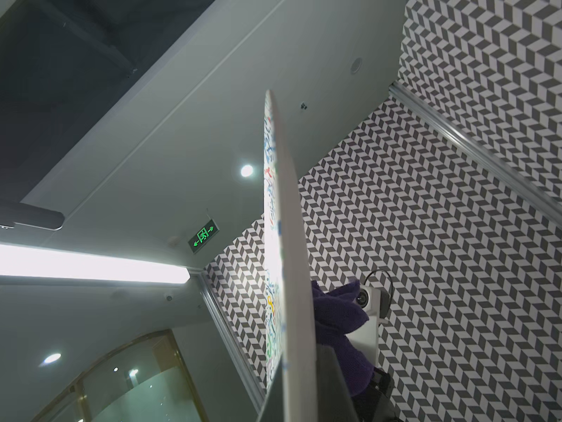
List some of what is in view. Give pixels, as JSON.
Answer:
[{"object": "bunched purple cloth", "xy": [336, 314]}]

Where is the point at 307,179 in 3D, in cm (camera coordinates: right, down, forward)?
(10.1, -10.7, 88.3)

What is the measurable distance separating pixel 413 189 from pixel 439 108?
24.5cm

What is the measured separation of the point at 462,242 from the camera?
666mm

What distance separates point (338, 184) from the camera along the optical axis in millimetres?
837

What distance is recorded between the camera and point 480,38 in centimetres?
49.9

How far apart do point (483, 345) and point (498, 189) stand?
16.18 inches

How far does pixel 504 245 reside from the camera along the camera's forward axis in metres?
0.630

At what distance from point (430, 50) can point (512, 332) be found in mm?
713

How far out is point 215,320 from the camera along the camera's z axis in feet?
2.747

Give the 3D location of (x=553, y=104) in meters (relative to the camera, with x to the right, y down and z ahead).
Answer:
(0.548, -0.199, 0.461)

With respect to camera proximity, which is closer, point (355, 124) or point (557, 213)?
point (557, 213)

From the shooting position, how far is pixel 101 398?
2.525 meters

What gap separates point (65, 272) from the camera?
0.516 meters

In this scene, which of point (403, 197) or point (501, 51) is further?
point (403, 197)

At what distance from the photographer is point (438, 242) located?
0.684 m

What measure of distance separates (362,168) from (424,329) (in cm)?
49.6

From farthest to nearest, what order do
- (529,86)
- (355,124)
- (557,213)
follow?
(355,124), (557,213), (529,86)
